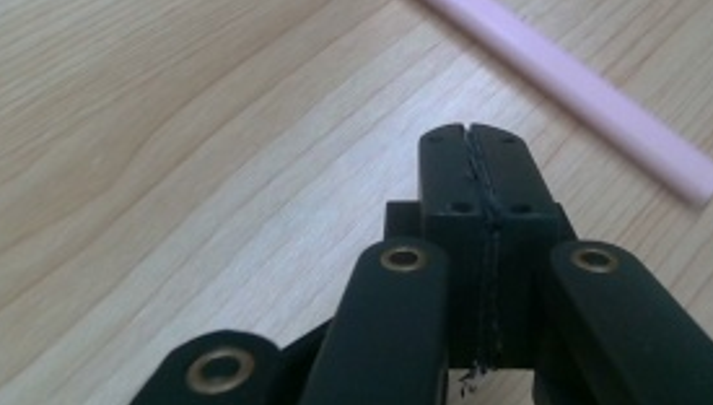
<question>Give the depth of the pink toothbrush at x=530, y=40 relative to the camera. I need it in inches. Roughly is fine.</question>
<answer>6 inches</answer>
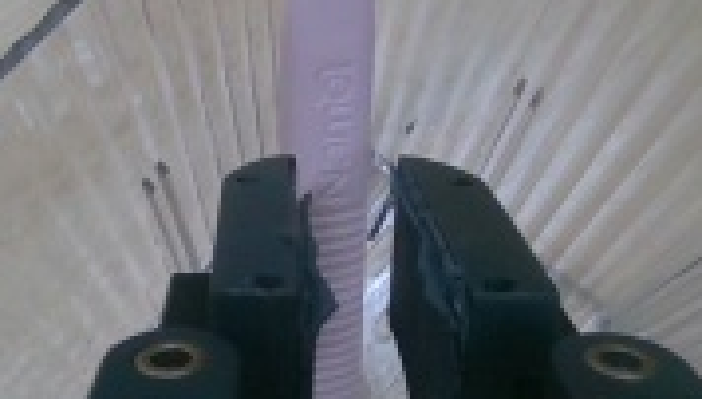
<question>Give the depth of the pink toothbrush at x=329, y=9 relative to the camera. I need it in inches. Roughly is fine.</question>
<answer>4 inches</answer>
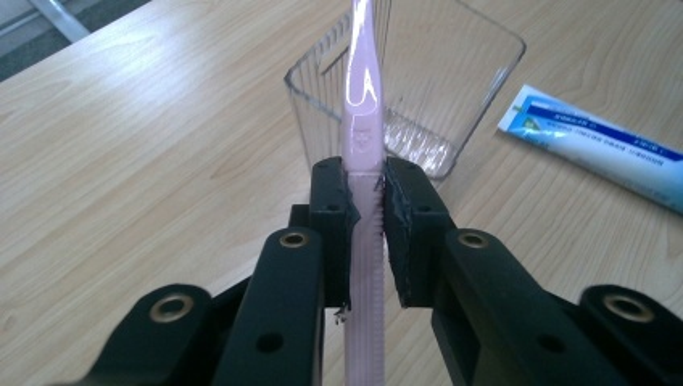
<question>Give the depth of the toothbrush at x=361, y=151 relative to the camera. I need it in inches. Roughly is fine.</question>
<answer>4 inches</answer>
